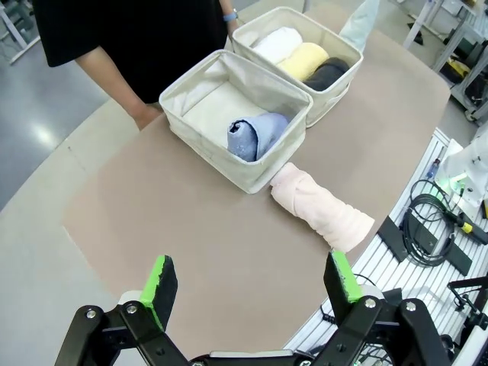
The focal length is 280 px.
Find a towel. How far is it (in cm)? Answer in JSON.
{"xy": [343, 225], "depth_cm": 51.5}
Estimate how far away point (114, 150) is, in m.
1.597
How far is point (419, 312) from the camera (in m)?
0.080
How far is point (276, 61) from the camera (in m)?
0.667
